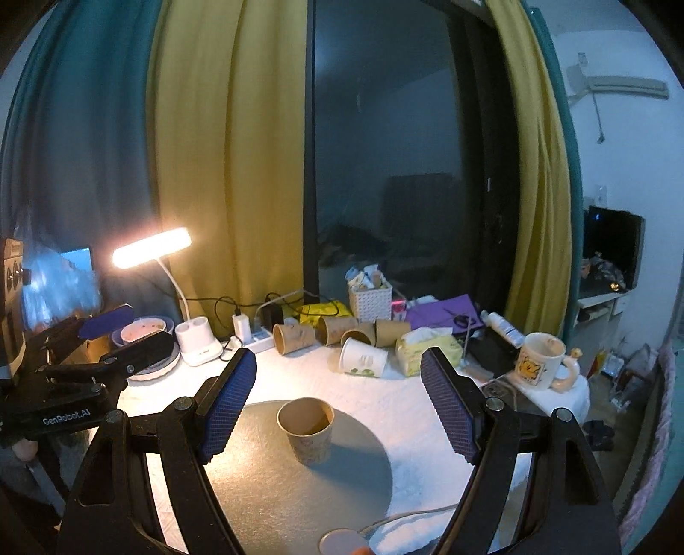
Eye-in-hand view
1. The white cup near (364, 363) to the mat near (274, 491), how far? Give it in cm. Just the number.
29.0
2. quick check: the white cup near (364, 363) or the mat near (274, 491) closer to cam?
mat
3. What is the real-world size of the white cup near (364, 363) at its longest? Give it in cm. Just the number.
9.1
